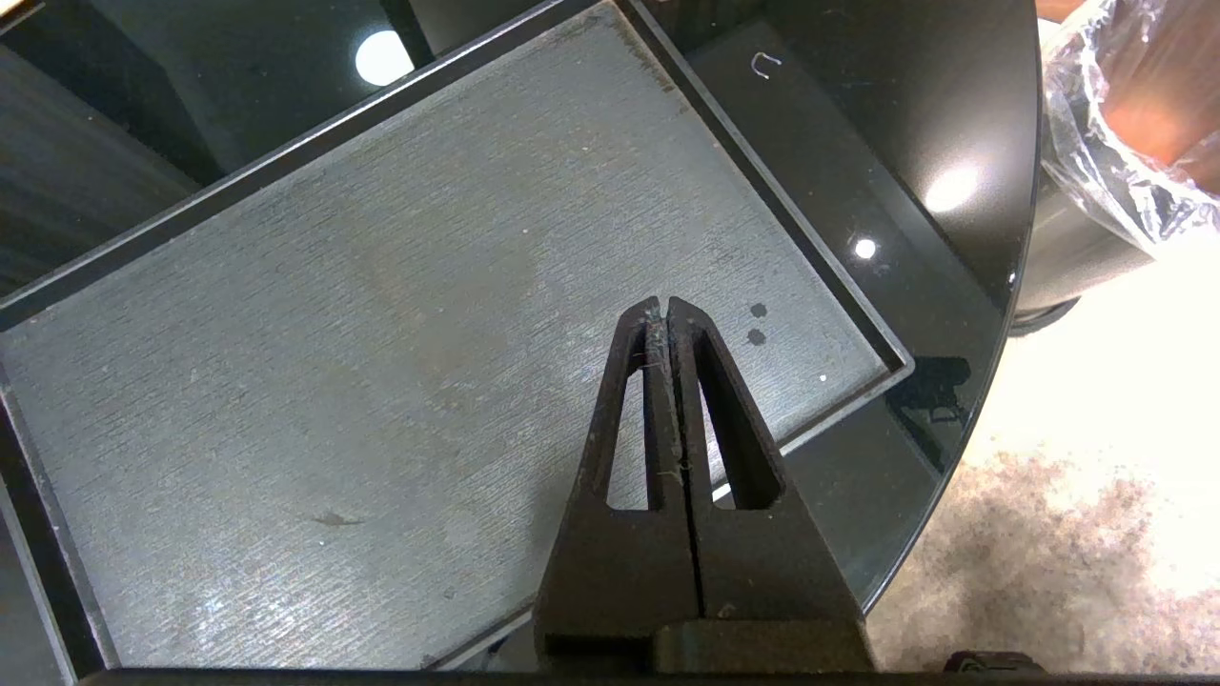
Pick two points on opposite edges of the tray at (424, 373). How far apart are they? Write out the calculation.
Physical size ~ 35.7 cm
Opposite edges: (42, 587), (771, 180)
Size in pixels = sqrt((771 - 42)**2 + (587 - 180)**2) = 835 px
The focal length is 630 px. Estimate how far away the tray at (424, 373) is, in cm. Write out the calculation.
Depth = focal length * physical size / size in pixels = 630 * 35.7 / 835 = 26.9 cm
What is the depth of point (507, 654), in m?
0.250
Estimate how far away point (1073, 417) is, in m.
0.948
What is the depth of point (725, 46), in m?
0.316
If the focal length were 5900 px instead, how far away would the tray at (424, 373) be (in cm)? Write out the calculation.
Depth = focal length * physical size / size in pixels = 5900 * 35.7 / 835 = 252.3 cm
